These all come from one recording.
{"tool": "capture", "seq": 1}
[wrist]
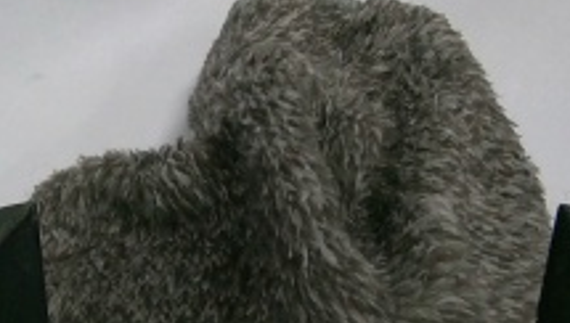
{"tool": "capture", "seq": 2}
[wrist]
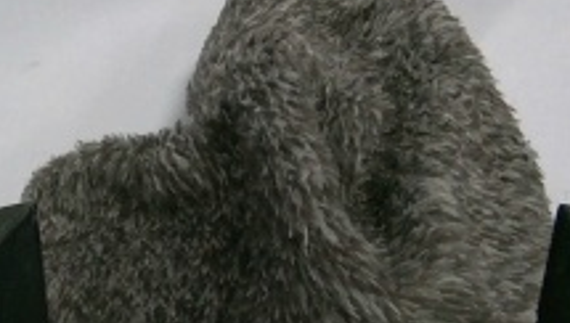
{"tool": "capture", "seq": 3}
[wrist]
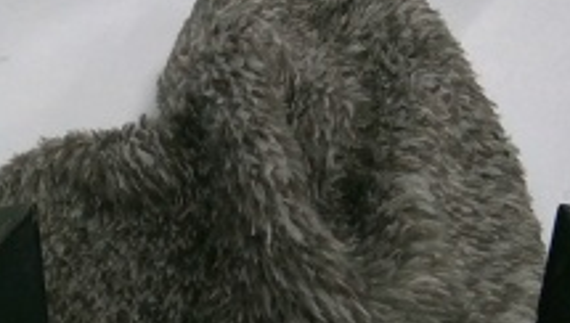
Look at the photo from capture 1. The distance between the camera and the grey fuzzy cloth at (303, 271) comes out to 103 mm.
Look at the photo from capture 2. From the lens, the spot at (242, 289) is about 123 mm away.
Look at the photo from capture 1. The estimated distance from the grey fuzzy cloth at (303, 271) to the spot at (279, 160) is 23 mm.
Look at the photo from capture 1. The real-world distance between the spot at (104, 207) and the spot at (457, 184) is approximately 93 mm.
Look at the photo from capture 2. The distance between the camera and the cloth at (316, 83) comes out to 128 mm.
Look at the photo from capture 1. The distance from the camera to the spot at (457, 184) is 154 mm.
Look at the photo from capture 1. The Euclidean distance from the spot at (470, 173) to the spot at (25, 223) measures 121 mm.
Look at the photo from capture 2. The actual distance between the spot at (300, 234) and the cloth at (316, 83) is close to 39 mm.
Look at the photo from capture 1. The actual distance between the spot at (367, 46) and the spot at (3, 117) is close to 134 mm.
